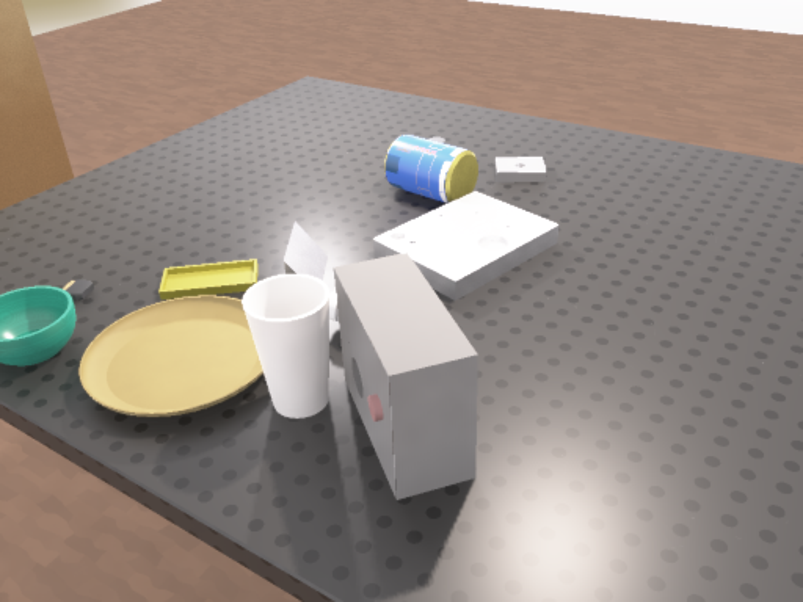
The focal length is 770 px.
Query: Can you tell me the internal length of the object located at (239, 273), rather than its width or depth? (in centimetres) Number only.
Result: 10.2
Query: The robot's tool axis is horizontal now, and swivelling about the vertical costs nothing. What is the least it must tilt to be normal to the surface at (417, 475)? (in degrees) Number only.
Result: 0
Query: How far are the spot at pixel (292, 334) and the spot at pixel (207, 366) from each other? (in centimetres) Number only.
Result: 16.4
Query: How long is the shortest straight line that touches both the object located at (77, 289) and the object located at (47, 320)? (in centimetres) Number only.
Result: 4.4
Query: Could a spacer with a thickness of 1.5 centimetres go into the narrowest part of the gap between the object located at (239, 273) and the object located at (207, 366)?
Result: Yes.
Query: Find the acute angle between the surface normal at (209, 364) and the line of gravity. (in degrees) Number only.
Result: 0
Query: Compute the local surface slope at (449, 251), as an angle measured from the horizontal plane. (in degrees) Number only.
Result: 0
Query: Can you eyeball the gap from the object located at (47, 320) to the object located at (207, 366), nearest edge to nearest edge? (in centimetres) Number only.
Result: 2.7
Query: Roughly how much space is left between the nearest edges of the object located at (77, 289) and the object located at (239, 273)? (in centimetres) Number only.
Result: 8.0
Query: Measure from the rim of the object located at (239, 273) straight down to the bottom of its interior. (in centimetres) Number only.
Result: 0.8
